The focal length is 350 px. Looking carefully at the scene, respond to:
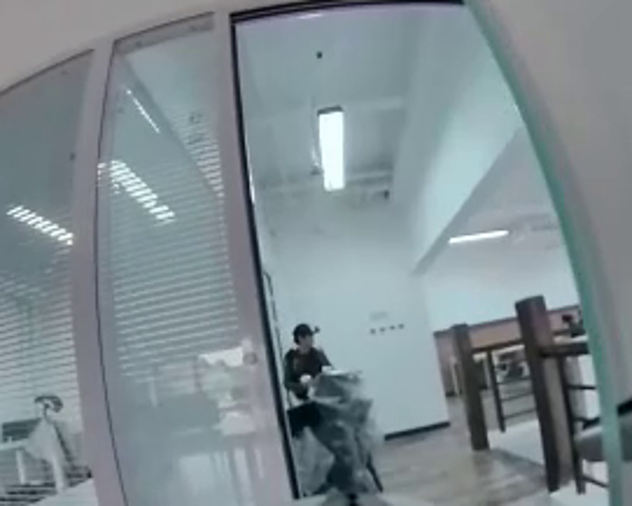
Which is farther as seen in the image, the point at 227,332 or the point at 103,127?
the point at 103,127

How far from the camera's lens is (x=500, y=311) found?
392.6cm

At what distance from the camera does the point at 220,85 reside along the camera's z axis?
0.972 metres

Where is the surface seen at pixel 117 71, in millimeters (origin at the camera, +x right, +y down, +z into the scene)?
(-632, -604, 1028)

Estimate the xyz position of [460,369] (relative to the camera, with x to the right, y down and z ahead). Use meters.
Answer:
(1.302, 1.019, 2.858)

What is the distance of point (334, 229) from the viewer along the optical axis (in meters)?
4.519

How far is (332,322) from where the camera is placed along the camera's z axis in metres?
4.156

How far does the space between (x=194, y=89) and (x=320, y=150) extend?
1981 millimetres

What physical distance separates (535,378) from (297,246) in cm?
327.6

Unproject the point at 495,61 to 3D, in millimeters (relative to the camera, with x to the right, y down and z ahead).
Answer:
(562, -637, 1017)

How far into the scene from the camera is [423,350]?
398.7cm

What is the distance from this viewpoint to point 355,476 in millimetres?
1613

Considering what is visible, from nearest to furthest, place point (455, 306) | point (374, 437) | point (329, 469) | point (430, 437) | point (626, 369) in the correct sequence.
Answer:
point (626, 369) → point (329, 469) → point (374, 437) → point (430, 437) → point (455, 306)

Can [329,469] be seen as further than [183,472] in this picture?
Yes

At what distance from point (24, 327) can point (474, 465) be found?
2.922 metres

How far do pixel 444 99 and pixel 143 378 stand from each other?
2.704 m

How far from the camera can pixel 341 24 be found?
249.7 centimetres

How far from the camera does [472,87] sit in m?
2.075

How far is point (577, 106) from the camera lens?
0.858 metres

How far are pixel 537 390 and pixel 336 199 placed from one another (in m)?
3.491

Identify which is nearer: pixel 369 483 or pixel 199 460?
pixel 199 460

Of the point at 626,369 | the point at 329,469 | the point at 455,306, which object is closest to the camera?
the point at 626,369

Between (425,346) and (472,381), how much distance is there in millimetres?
1254
